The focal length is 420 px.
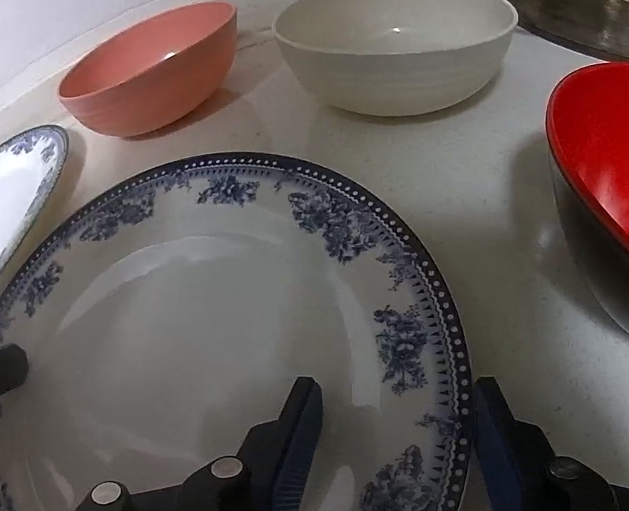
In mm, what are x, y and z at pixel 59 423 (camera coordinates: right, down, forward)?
(-107, 64, 139)

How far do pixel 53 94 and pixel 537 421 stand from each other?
16.41 inches

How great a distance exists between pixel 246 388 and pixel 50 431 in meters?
0.090

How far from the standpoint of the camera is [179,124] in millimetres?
255

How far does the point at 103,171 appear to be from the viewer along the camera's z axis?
9.59 inches

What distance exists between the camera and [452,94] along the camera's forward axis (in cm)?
18.4

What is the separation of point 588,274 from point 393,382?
65 millimetres

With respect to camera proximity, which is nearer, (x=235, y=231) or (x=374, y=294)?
(x=374, y=294)

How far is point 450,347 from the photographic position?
0.379 feet

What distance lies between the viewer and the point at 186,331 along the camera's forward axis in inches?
6.08

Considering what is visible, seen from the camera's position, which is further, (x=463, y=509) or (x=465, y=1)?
(x=465, y=1)

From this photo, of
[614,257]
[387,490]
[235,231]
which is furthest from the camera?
[235,231]

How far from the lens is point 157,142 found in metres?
0.248

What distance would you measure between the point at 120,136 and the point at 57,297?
0.117m

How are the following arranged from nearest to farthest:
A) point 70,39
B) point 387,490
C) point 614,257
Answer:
point 614,257 < point 387,490 < point 70,39

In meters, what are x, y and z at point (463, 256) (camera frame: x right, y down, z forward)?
(0.056, 0.000, 0.151)

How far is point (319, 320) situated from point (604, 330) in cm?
10.1

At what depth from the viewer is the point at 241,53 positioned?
0.312 m

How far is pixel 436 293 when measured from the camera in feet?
0.419

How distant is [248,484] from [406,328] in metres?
0.072

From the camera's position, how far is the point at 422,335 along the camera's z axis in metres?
0.122

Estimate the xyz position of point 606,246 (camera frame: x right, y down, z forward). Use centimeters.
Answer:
(6.4, -0.3, 7.8)

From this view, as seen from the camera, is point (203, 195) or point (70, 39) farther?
point (70, 39)
